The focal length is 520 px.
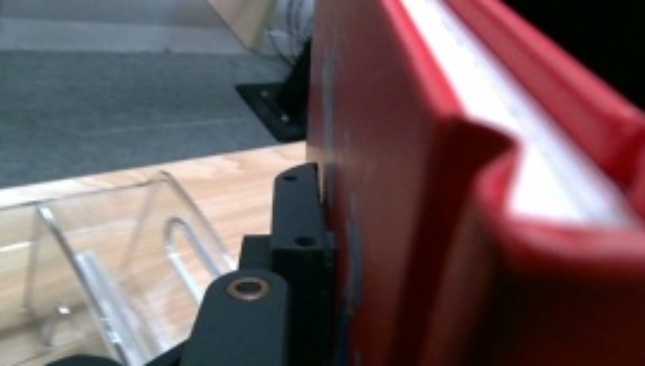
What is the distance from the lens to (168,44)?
80.54 inches

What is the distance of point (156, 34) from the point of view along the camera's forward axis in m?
2.05

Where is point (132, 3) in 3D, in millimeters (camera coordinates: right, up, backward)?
(-761, 717, -2060)

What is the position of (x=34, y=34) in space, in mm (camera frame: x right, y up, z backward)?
(-969, 499, -1710)

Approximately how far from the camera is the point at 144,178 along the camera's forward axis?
55.0 centimetres

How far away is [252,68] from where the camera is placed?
221.7 cm

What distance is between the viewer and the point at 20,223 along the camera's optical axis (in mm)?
329

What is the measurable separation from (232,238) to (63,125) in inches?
46.77

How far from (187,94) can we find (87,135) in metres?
0.46

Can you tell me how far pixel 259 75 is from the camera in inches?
86.67

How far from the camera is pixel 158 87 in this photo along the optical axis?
72.37 inches

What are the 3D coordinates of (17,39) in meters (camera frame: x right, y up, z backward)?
(-0.997, 0.469, -1.659)

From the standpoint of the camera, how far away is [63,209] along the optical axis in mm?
339

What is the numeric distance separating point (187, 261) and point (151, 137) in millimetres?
1355

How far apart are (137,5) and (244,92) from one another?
0.56m

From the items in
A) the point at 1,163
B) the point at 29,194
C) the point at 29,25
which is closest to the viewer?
the point at 29,194

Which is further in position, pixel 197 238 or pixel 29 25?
pixel 29 25

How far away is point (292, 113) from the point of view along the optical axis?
6.773ft

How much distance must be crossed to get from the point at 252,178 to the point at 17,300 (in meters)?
0.30

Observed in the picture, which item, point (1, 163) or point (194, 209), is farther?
point (1, 163)

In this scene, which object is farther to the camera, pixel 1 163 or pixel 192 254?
pixel 1 163

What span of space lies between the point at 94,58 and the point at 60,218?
1.63 m

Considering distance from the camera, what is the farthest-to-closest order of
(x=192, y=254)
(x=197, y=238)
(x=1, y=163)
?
(x=1, y=163)
(x=192, y=254)
(x=197, y=238)
